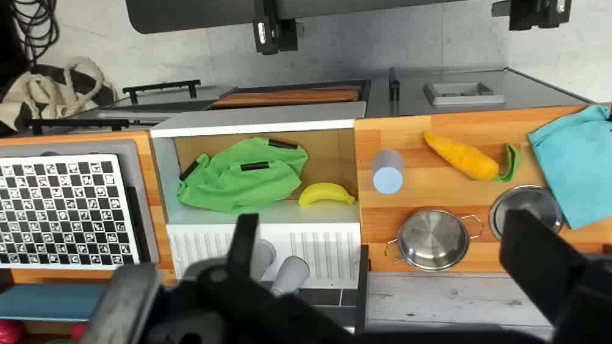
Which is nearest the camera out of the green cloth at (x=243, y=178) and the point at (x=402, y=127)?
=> The point at (x=402, y=127)
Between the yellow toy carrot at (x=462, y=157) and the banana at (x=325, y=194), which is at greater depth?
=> The banana
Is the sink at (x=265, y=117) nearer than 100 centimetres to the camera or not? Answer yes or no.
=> Yes
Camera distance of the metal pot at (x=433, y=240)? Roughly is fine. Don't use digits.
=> Sixty-eight centimetres
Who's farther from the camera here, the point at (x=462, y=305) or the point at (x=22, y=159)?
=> The point at (x=22, y=159)
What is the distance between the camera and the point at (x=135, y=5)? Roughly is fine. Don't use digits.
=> Fifty-one centimetres
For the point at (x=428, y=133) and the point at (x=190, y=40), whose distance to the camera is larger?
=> The point at (x=190, y=40)
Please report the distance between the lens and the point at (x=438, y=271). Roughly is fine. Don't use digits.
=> Sixty-seven centimetres
